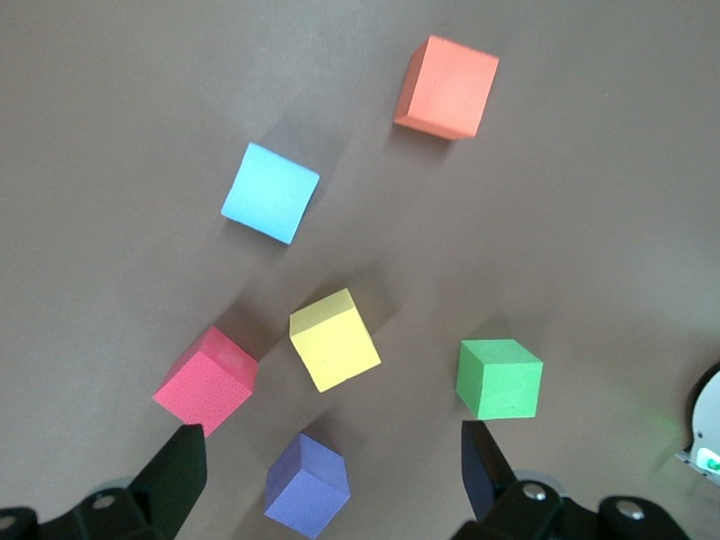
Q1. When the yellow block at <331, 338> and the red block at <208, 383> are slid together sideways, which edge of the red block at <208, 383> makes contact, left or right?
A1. right

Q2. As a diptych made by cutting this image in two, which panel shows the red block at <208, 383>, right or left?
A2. left

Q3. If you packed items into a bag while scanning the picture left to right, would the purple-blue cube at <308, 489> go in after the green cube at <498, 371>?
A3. no

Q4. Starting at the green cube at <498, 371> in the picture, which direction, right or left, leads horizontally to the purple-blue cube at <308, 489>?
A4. left

